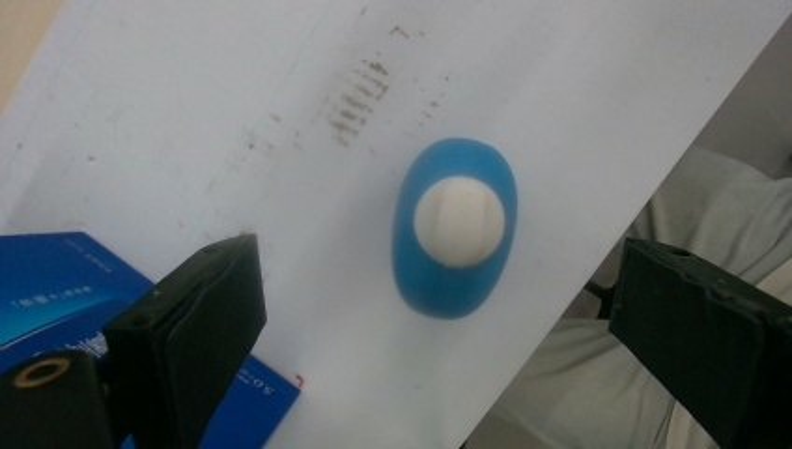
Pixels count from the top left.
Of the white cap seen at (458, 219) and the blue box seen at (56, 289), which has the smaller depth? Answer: The white cap.
